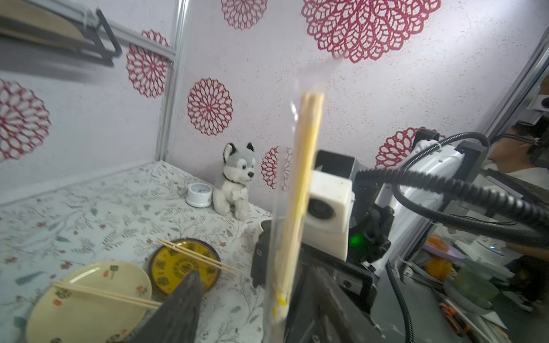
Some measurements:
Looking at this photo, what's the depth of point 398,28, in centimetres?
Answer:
54.2 centimetres
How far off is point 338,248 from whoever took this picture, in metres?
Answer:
0.147 metres
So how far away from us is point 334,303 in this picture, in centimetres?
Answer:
6.9 centimetres
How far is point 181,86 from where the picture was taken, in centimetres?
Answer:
77.5 centimetres
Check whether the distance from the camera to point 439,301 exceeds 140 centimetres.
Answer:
No
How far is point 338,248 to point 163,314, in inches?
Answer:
4.9 inches
